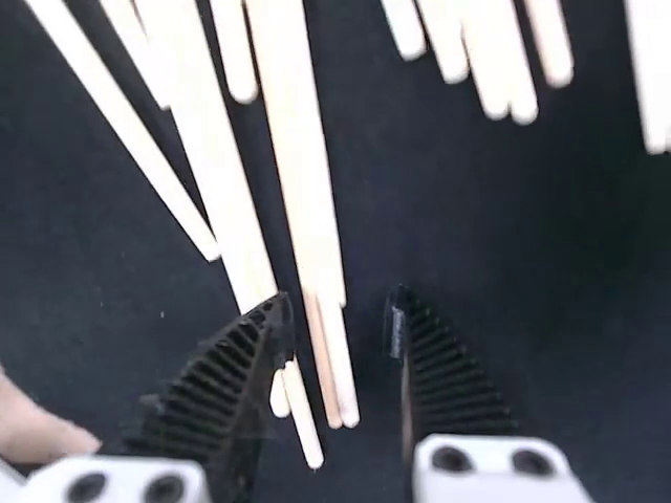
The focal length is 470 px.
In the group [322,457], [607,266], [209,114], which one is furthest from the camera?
[322,457]

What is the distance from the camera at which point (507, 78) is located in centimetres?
11.3

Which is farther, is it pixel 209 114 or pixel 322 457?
pixel 322 457

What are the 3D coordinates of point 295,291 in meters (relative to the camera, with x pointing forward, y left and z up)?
(0.136, 0.010, -0.014)

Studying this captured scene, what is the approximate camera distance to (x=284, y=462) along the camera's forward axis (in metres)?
0.16

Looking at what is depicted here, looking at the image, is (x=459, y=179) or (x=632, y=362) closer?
(x=459, y=179)

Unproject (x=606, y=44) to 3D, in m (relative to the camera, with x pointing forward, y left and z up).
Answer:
(0.111, -0.064, 0.047)

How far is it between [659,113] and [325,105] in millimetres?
83

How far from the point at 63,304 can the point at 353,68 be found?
102 mm

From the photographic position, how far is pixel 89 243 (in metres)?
0.13

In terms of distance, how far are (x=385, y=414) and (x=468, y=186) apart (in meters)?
0.08

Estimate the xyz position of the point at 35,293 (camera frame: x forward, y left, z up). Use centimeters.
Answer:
(13.2, 8.1, -1.4)

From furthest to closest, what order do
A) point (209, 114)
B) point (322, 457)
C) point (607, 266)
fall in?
point (322, 457)
point (607, 266)
point (209, 114)

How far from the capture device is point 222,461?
8.2 centimetres

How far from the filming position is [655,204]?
0.423 ft

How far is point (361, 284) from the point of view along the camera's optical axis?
0.14 m

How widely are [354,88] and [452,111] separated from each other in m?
0.03

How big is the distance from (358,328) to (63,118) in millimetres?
95

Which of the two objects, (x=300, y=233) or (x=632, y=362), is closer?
(x=300, y=233)

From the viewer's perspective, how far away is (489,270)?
0.445ft

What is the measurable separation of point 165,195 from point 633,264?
0.13 metres

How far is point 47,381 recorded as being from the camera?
145 mm

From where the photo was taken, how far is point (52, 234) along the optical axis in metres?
0.12
